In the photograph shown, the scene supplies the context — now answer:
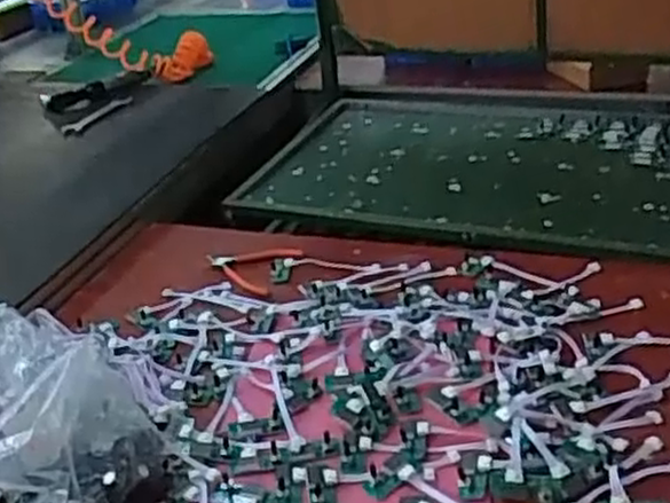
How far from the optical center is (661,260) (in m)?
1.196

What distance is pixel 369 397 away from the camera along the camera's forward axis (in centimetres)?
90.9

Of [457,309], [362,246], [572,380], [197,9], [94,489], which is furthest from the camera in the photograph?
[197,9]

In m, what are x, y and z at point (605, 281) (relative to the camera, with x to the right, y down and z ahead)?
(0.338, 0.038, 1.132)

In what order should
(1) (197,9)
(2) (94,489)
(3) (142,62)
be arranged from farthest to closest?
(1) (197,9)
(3) (142,62)
(2) (94,489)

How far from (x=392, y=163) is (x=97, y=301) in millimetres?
631

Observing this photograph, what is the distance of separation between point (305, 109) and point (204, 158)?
373 millimetres

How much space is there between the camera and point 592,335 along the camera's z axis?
40.22 inches

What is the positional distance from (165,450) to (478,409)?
0.321 metres

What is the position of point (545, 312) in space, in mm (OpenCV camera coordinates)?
(250, 73, 1065)

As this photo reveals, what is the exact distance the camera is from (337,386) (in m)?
0.945

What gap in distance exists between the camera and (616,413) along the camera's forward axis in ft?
2.940

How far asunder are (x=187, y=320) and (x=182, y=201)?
0.353 meters

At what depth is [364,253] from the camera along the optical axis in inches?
48.18

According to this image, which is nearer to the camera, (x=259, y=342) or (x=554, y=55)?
(x=259, y=342)

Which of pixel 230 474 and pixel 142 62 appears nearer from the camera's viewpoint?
pixel 230 474

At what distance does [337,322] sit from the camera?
41.66 inches

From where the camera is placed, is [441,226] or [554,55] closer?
[441,226]

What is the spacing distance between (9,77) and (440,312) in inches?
56.92

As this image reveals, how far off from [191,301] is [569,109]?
88.7cm

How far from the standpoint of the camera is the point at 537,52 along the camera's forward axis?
1766mm

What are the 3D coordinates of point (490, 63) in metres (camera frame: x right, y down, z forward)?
(0.308, -0.374, 1.775)

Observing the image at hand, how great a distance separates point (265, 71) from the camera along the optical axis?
190.1 cm
